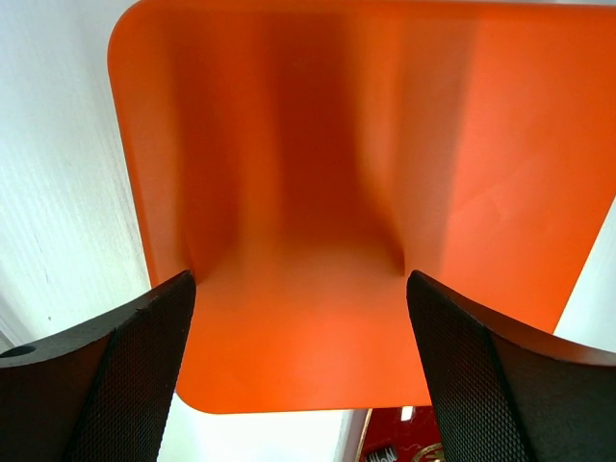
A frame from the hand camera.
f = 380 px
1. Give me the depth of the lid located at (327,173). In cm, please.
Somewhere near 13.5 centimetres.
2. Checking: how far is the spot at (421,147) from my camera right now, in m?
About 0.132 metres from the camera.
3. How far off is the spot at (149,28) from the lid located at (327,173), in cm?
~7.1 centimetres
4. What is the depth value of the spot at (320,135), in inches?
It's 5.1 inches away.
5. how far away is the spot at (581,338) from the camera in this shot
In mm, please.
Approximately 269 millimetres.
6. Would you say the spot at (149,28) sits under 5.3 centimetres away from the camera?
no
